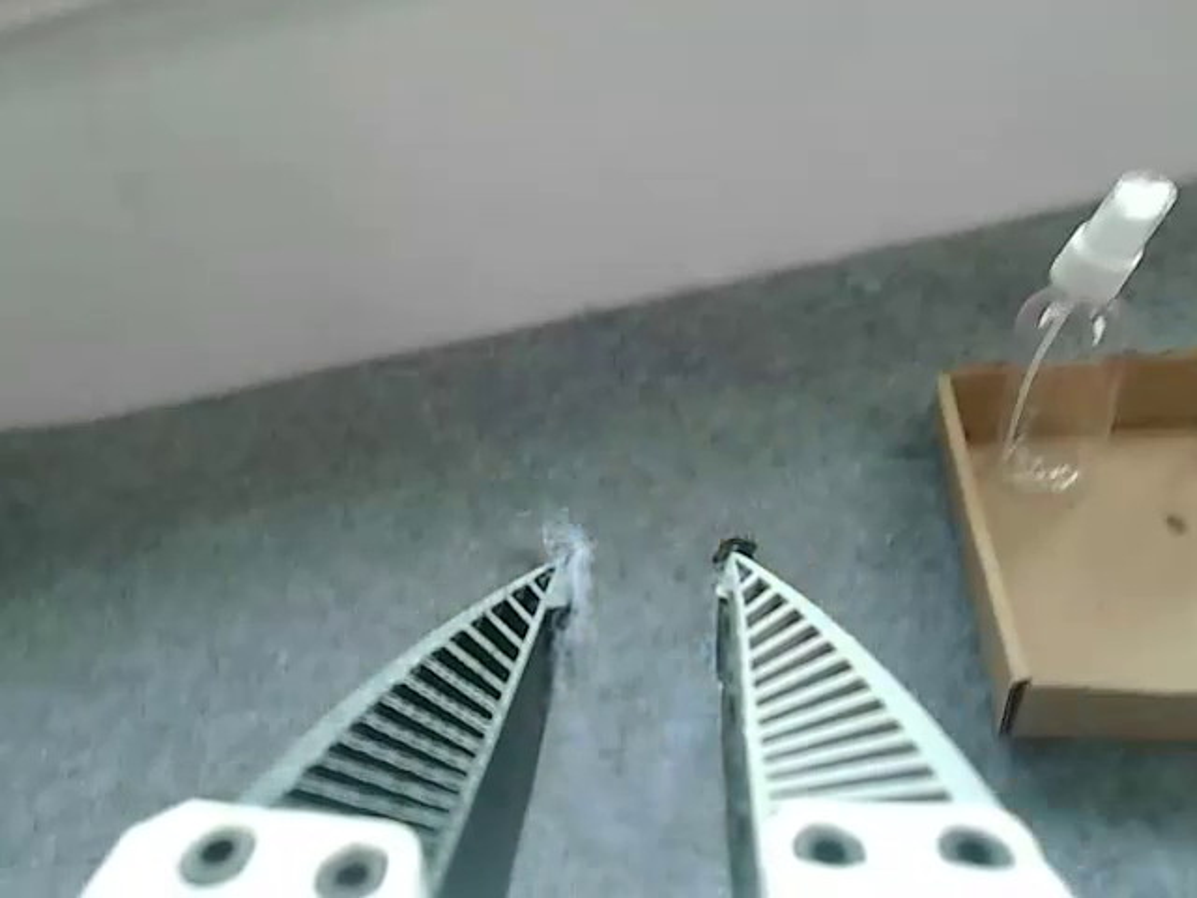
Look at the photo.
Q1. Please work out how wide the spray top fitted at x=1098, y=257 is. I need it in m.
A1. My estimate is 0.019m.

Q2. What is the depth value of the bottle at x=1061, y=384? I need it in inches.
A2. Its depth is about 12.6in.

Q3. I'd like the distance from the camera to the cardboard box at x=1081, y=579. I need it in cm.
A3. The depth is 32.7cm.

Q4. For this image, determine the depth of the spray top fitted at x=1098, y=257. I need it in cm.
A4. It's about 27.5cm away.

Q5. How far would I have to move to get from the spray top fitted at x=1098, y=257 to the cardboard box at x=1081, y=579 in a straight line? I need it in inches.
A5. Approximately 5.0in.

